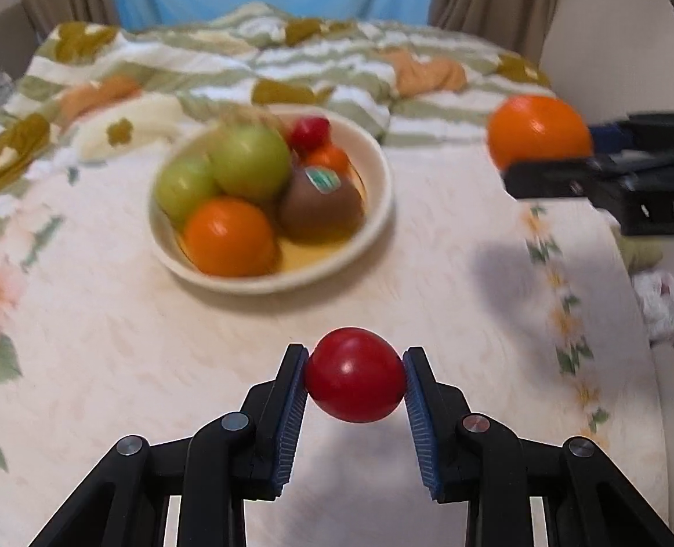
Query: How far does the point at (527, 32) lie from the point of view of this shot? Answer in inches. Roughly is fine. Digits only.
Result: 39
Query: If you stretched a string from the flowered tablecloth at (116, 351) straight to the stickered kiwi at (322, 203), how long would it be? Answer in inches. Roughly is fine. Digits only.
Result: 7
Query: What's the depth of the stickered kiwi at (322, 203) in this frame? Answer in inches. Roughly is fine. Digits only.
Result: 9
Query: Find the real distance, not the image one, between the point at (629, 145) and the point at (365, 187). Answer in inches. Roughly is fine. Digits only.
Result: 8
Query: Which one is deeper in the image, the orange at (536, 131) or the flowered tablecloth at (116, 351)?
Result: flowered tablecloth
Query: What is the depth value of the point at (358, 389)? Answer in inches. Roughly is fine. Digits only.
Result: 4
